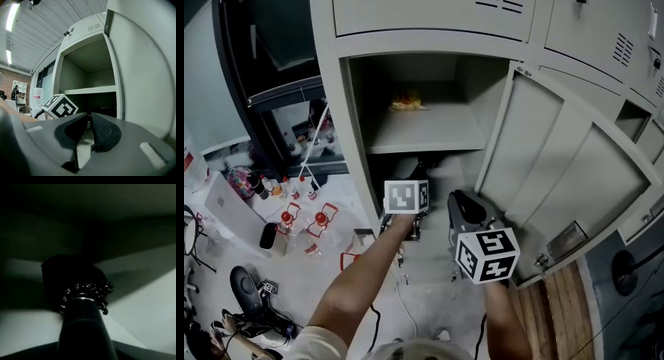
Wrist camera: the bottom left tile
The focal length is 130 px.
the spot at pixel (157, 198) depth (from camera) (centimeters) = 12
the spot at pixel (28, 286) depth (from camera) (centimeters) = 31
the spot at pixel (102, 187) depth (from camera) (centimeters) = 13
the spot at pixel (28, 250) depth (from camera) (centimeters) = 31
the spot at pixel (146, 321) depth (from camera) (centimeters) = 19
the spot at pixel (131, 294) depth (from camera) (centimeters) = 23
